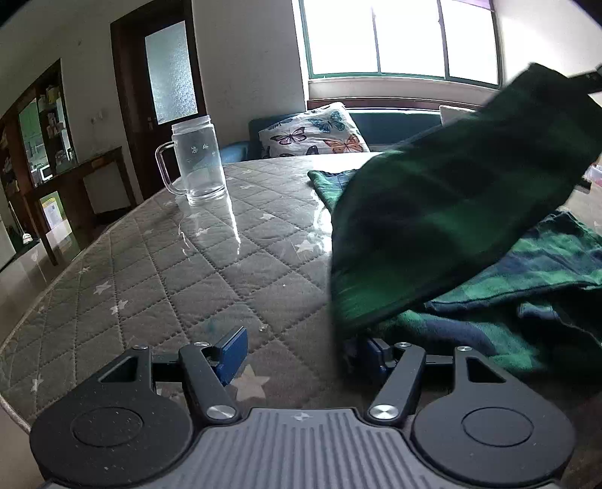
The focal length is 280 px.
Is it the case that the spot at (228,94) lies farther from the camera than the spot at (300,194)? Reply YES or NO.
Answer:
YES.
Which lies at a shorter distance from the camera: the spot at (312,85) or the spot at (129,260)?
Answer:
The spot at (129,260).
Which of these two is further from the camera: the spot at (315,103), the spot at (236,283)?
Answer:
The spot at (315,103).
Estimate depth: the spot at (315,330). A rough figure will do. Say it as you would aloud.
Answer:
Nineteen centimetres.
